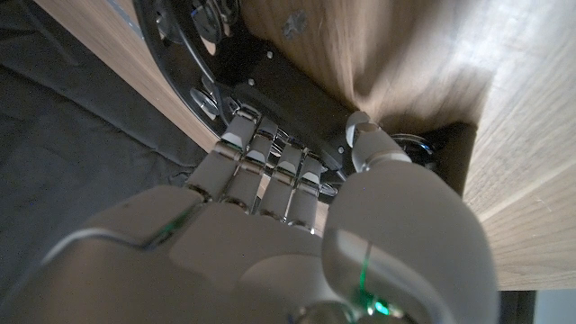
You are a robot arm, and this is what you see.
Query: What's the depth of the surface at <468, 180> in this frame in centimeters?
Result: 16.0
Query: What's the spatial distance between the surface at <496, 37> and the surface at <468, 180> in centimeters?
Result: 11.2
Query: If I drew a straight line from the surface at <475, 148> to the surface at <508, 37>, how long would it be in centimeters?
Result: 7.2
